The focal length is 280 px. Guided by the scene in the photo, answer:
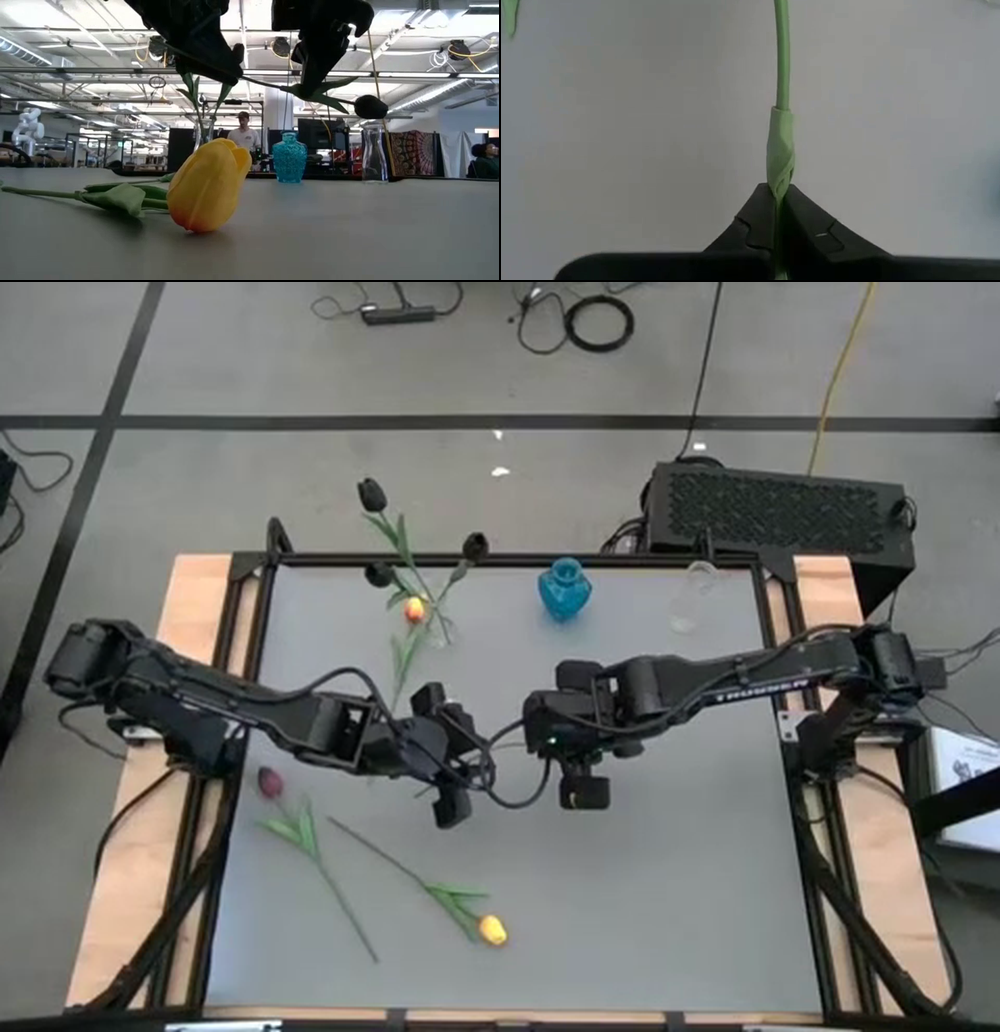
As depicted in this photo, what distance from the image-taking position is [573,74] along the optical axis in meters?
0.228

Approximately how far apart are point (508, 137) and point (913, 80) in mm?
361

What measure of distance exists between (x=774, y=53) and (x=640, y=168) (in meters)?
0.154

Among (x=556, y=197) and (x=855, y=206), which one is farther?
(x=855, y=206)

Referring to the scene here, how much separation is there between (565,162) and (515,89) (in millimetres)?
69

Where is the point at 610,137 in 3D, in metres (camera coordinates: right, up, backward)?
(-0.118, 0.002, -0.234)

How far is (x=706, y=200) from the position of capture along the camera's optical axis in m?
0.247

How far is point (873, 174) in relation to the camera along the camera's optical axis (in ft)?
0.879

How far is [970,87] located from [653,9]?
312mm

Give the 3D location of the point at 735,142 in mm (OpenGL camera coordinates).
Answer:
(-13, -3, -248)

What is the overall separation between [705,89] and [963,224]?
29.6 centimetres

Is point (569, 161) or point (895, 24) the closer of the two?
point (569, 161)

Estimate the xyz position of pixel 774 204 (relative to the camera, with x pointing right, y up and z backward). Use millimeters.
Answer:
(7, -20, -85)

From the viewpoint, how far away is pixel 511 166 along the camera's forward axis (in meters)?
0.225

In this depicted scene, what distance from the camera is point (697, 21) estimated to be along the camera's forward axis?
239 millimetres

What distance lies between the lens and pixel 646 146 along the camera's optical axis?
238 mm

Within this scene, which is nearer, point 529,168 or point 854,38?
point 529,168

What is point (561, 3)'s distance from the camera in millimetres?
225

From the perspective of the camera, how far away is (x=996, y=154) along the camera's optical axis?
28.6cm

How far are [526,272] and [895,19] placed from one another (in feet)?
1.301

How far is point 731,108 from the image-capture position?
0.809ft
